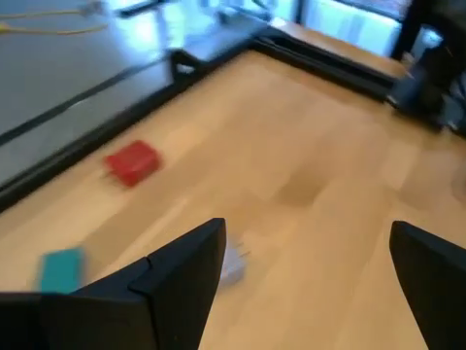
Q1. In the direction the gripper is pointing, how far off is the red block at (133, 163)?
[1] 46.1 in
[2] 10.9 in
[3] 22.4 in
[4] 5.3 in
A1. [2] 10.9 in

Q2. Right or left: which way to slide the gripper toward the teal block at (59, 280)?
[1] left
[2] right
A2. [1] left

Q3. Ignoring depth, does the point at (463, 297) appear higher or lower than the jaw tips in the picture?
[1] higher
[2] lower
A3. [2] lower

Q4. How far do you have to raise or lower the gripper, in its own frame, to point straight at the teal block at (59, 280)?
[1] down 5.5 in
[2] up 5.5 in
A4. [1] down 5.5 in

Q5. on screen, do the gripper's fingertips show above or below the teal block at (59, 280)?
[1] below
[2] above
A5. [2] above

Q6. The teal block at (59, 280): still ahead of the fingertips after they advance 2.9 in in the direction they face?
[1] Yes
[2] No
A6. [1] Yes

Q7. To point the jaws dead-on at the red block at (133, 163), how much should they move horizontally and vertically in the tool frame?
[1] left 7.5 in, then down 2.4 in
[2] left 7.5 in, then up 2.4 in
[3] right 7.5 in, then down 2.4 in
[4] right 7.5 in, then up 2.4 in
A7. [1] left 7.5 in, then down 2.4 in

